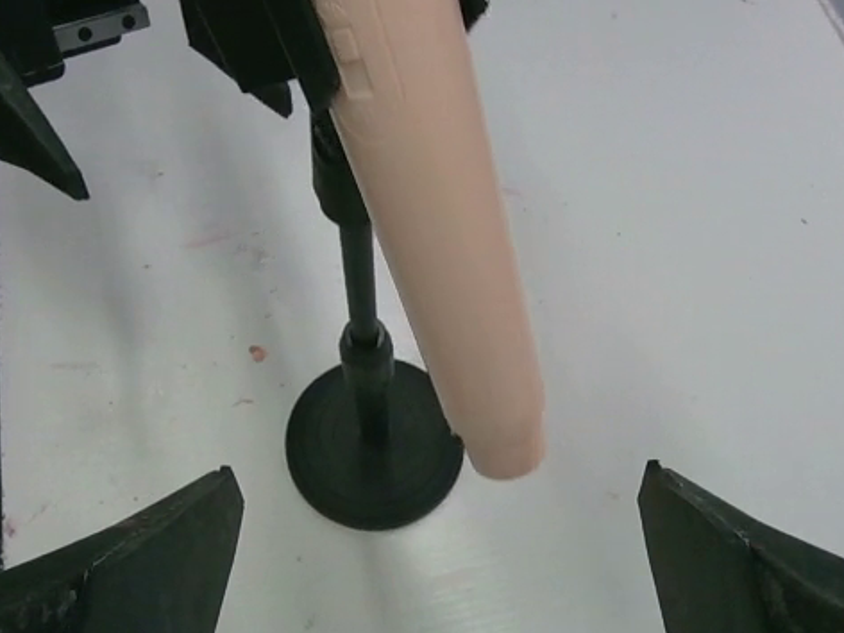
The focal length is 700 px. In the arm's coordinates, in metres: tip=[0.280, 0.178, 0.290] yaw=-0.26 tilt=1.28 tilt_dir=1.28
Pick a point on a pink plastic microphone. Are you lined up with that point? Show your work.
Pink plastic microphone: at (405, 111)
Going straight down, the gripper lands at: (409, 620)
Error right in the picture ≈ -0.010 m
Error up in the picture ≈ 0.070 m
Picture right, in the arm's axes = (cos(yaw), sin(yaw)) = (cos(-0.26), sin(-0.26)) = (0.966, -0.257)
Picture up, in the arm's axes = (-sin(yaw), cos(yaw)) = (0.257, 0.966)
Move = error right × picture right + error up × picture up = -0.010 × (0.966, -0.257) + 0.070 × (0.257, 0.966) = (0.008, 0.070) m
New position = tip + move = (0.280, 0.178) + (0.008, 0.070) = (0.288, 0.248) m
Distance to move = √(0.008² + 0.070²) = 0.070 m
Lined up (within 0.02 m)? 0.070 ≥ 0.02, so no
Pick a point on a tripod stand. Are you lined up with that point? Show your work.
Tripod stand: at (374, 451)
Going straight down, the gripper lands at: (409, 620)
Error right in the picture ≈ -0.024 m
Error up in the picture ≈ 0.096 m
Picture right, in the arm's axes = (cos(yaw), sin(yaw)) = (cos(-0.26), sin(-0.26)) = (0.966, -0.257)
Picture up, in the arm's axes = (-sin(yaw), cos(yaw)) = (0.257, 0.966)
Move = error right × picture right + error up × picture up = -0.024 × (0.966, -0.257) + 0.096 × (0.257, 0.966) = (0.001, 0.099) m
New position = tip + move = (0.280, 0.178) + (0.001, 0.099) = (0.281, 0.277) m
Distance to move = √(0.001² + 0.099²) = 0.099 m
Lined up (within 0.02 m)? 0.099 ≥ 0.02, so no
